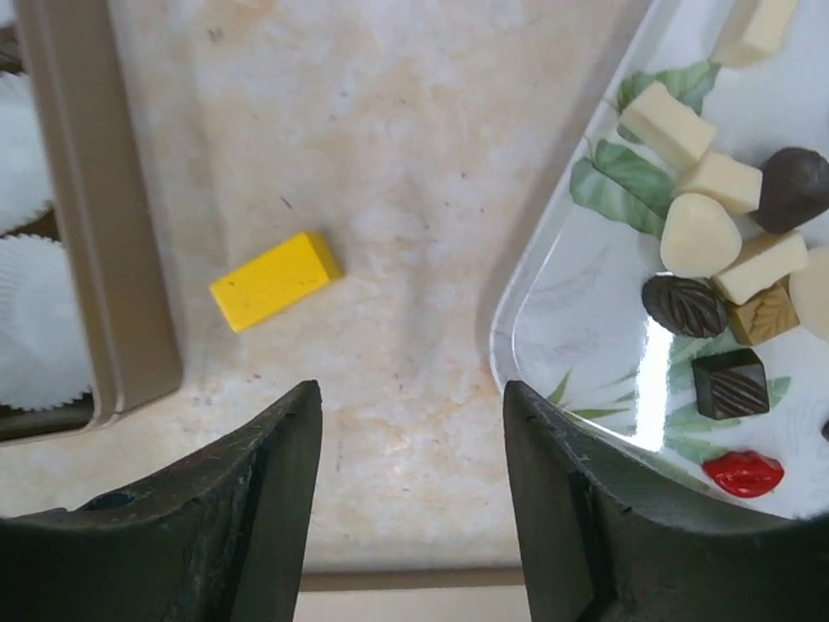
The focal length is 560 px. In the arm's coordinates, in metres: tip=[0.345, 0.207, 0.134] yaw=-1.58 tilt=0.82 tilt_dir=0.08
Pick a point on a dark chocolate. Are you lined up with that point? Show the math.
Dark chocolate: at (731, 376)
Spot straight below the gripper: (440, 345)
Error right in the picture ≈ 0.125 m
Error up in the picture ≈ -0.009 m
Picture right, in the arm's axes = (cos(yaw), sin(yaw)) = (cos(-1.58), sin(-1.58)) = (-0.009, -1.000)
Picture up, in the arm's axes = (-sin(yaw), cos(yaw)) = (1.000, -0.009)
Move = error right × picture right + error up × picture up = 0.125 × (-0.009, -1.000) + (-0.009) × (1.000, -0.009) = (-0.010, -0.125) m
Goal = tip + move = (0.345, 0.207) + (-0.010, -0.125) = (0.335, 0.082) m
Distance to move = √((-0.010)² + (-0.125)²) = 0.125 m
Lined up (within 0.02 m)? 0.125 ≥ 0.02, so no
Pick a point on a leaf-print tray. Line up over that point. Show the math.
Leaf-print tray: at (578, 344)
Spot straight below the gripper: (440, 345)
Error right in the picture ≈ 0.063 m
Error up in the picture ≈ 0.003 m
Picture right, in the arm's axes = (cos(yaw), sin(yaw)) = (cos(-1.58), sin(-1.58)) = (-0.009, -1.000)
Picture up, in the arm's axes = (-sin(yaw), cos(yaw)) = (1.000, -0.009)
Move = error right × picture right + error up × picture up = 0.063 × (-0.009, -1.000) + 0.003 × (1.000, -0.009) = (0.002, -0.063) m
Goal = tip + move = (0.345, 0.207) + (0.002, -0.063) = (0.347, 0.144) m
Distance to move = √(0.002² + (-0.063)²) = 0.063 m
Lined up before moving (within 0.02 m)? 0.063 ≥ 0.02, so no
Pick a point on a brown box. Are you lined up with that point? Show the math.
Brown box: at (55, 46)
Spot straight below the gripper: (440, 345)
Error right in the picture ≈ -0.150 m
Error up in the picture ≈ 0.121 m
Picture right, in the arm's axes = (cos(yaw), sin(yaw)) = (cos(-1.58), sin(-1.58)) = (-0.009, -1.000)
Picture up, in the arm's axes = (-sin(yaw), cos(yaw)) = (1.000, -0.009)
Move = error right × picture right + error up × picture up = -0.150 × (-0.009, -1.000) + 0.121 × (1.000, -0.009) = (0.122, 0.149) m
Goal = tip + move = (0.345, 0.207) + (0.122, 0.149) = (0.467, 0.356) m
Distance to move = √(0.122² + 0.149²) = 0.193 m
Lined up (within 0.02 m)? 0.193 ≥ 0.02, so no
